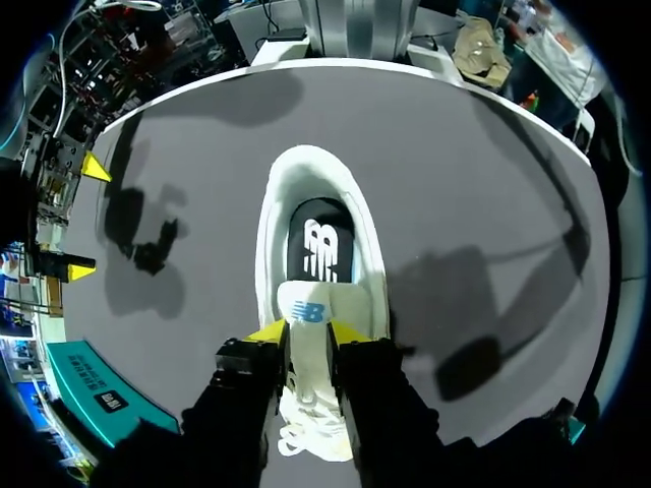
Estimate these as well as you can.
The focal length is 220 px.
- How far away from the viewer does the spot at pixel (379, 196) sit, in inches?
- I'd estimate 8.9 inches.
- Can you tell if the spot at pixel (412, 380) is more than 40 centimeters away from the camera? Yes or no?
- no
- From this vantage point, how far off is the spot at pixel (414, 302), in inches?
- 8.0 inches or so.
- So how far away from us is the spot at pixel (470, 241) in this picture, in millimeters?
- The depth is 205 millimeters.
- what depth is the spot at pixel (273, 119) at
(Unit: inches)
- 10.2 inches or so.
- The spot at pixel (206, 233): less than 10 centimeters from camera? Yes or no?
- no
